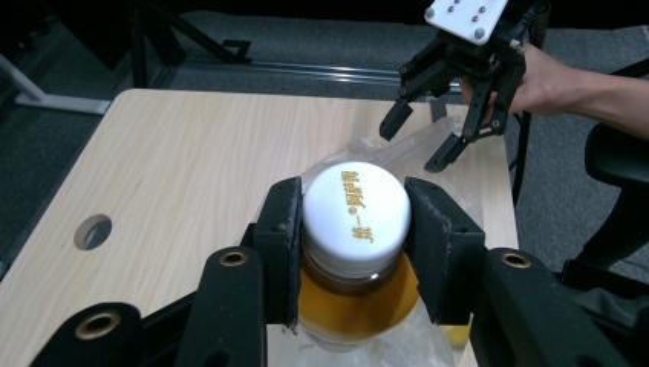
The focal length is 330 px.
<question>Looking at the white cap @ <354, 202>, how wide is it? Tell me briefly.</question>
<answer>In reality, the white cap @ <354, 202> is 29 millimetres wide.</answer>
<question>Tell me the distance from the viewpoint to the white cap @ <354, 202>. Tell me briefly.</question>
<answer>The z-distance from the camera to the white cap @ <354, 202> is 93 millimetres.</answer>
